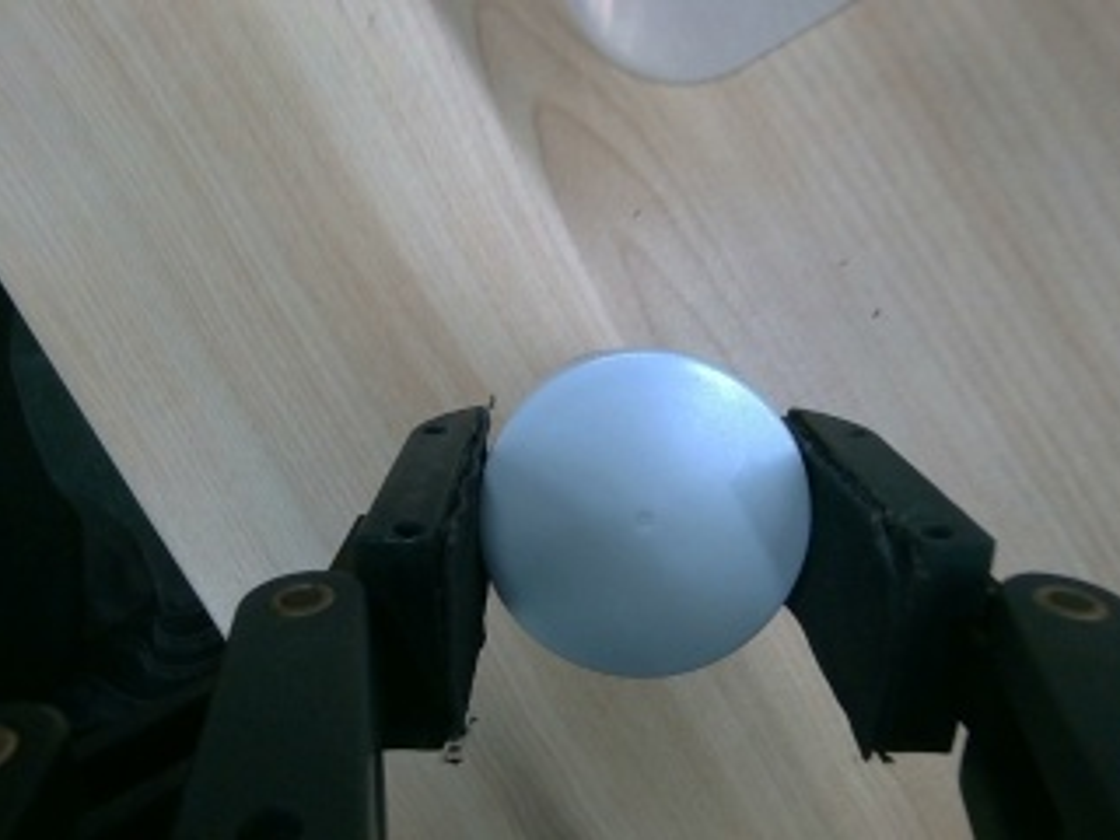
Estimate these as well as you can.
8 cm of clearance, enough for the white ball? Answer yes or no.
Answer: yes
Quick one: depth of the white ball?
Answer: 8.7 cm.
